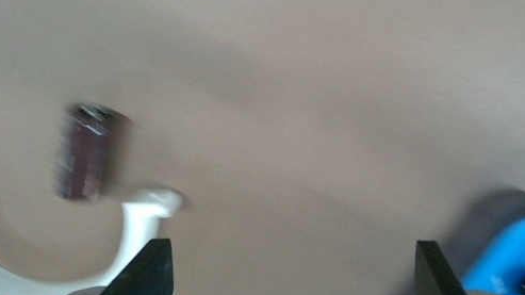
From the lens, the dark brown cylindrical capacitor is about 27.4 cm away.
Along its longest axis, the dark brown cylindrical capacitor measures 6.5 cm.
